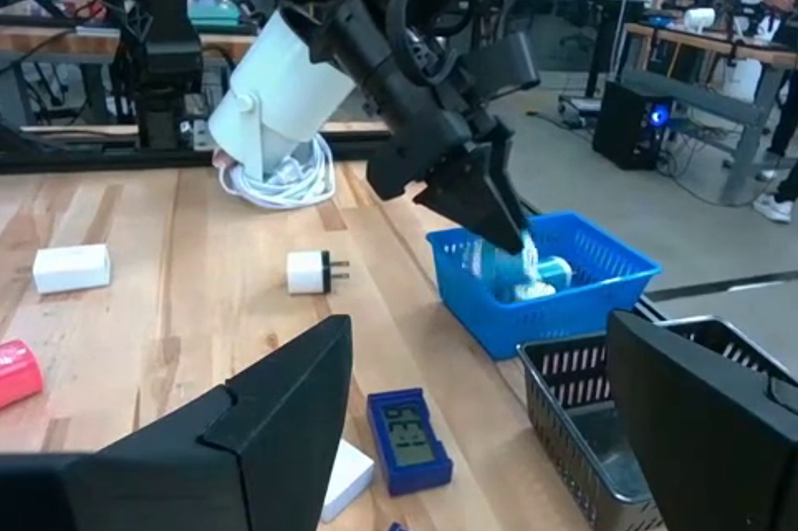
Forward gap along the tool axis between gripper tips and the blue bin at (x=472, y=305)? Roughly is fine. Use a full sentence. Counting only the direction the gripper points, the blue bin is ahead of the jaw tips by 258 mm.
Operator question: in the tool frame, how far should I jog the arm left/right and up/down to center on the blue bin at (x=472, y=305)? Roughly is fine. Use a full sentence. The gripper should go 12 mm to the right and 116 mm down.
